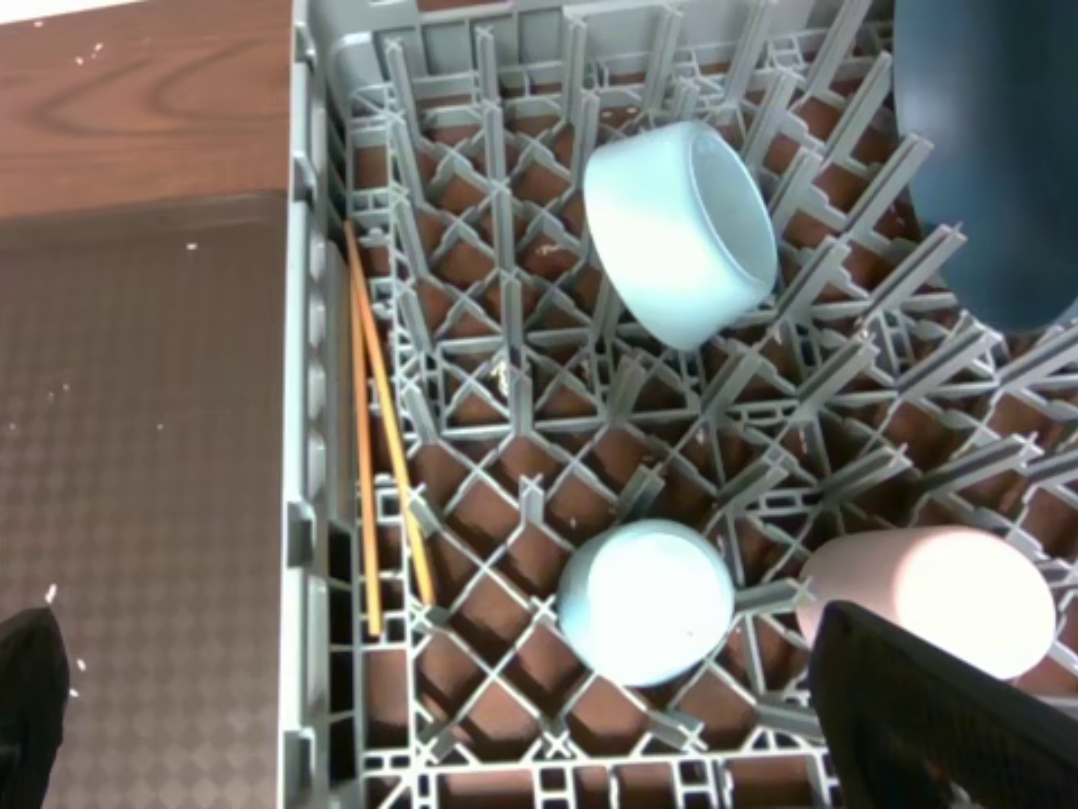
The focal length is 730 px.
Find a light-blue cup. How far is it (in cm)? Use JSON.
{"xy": [679, 221], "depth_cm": 33.2}
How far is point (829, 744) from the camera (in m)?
0.086
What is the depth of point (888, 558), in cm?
29.0
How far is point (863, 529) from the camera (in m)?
0.376
